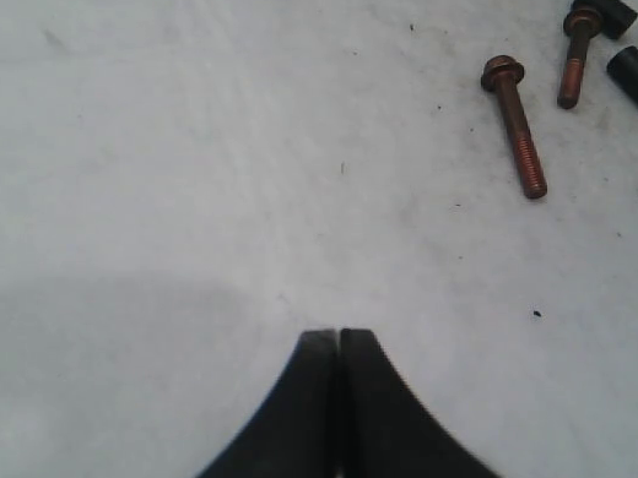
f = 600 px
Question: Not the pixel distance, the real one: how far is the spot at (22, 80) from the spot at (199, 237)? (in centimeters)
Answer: 8.8

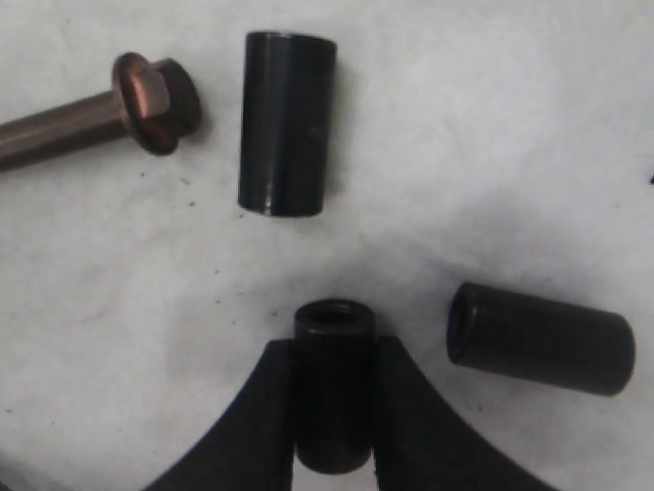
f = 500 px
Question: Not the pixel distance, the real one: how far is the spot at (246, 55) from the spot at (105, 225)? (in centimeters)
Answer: 5.1

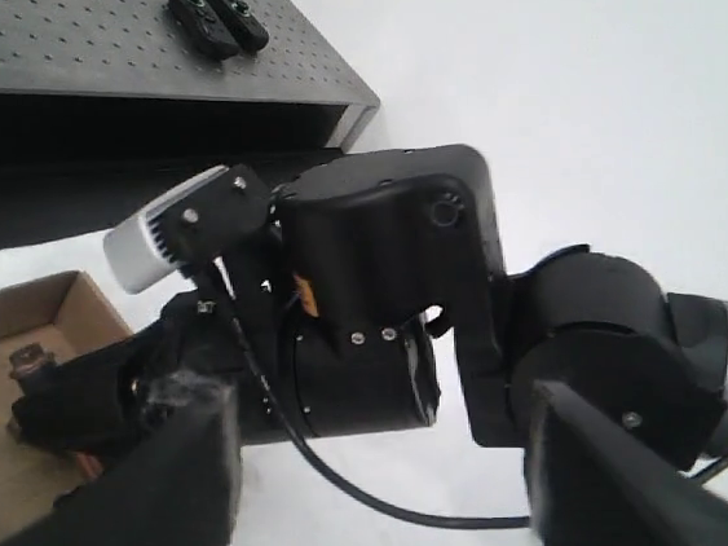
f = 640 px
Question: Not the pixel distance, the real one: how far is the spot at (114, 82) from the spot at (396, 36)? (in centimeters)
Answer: 38.8

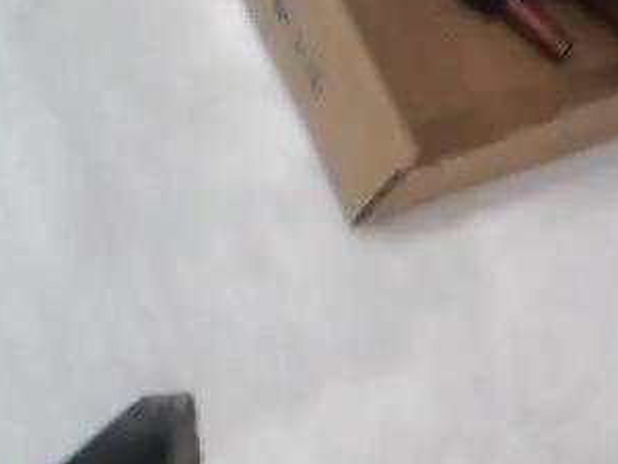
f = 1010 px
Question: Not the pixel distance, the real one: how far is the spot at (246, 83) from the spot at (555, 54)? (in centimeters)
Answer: 8.9

